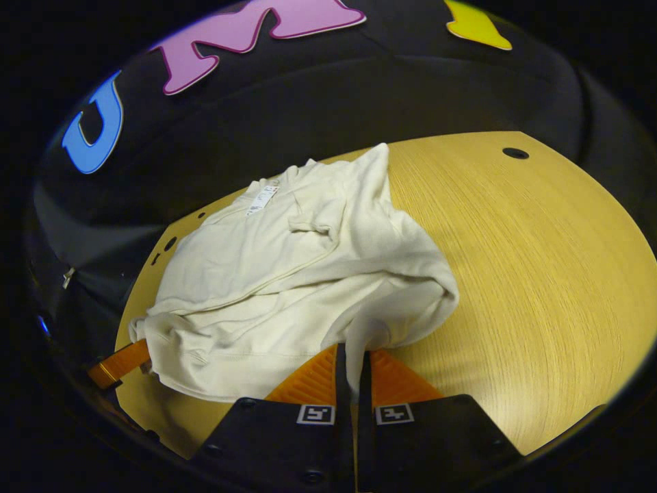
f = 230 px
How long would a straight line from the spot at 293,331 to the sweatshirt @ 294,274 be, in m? 0.074 m.
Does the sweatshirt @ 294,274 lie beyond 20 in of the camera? No.
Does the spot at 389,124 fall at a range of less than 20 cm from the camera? No.
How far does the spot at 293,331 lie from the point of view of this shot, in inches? 7.4 in.
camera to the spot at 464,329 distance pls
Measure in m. 0.146 m.
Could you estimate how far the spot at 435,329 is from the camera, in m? 0.153 m.
